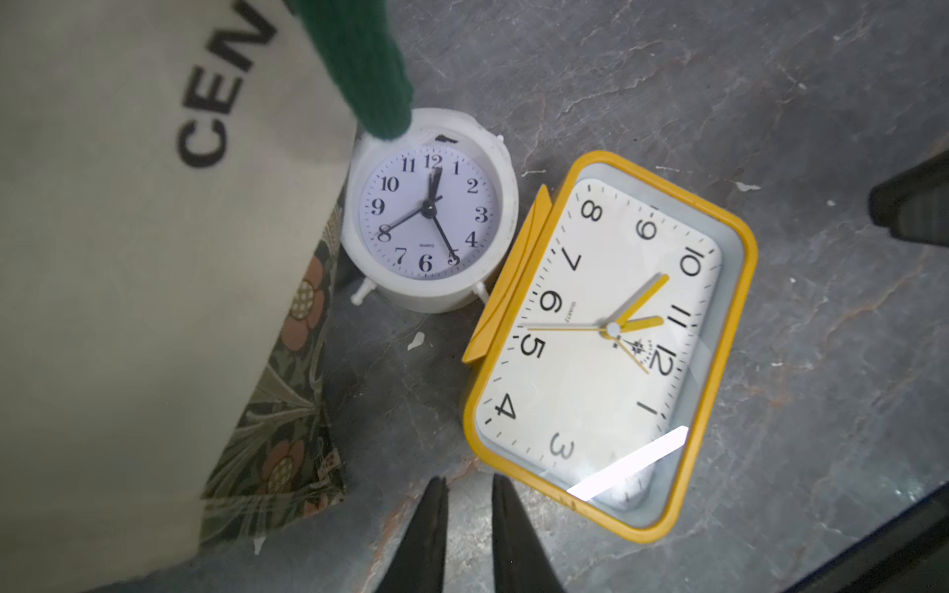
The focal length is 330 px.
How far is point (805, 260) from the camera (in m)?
0.202
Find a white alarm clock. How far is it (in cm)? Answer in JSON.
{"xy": [429, 210], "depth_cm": 16.0}
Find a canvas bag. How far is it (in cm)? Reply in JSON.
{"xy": [129, 257], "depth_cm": 6.2}
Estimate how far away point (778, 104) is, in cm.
21.8
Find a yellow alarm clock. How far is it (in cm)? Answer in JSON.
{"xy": [606, 349], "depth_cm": 15.8}
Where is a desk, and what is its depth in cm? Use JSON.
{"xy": [770, 129], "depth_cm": 21.5}
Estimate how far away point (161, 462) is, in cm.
7.2
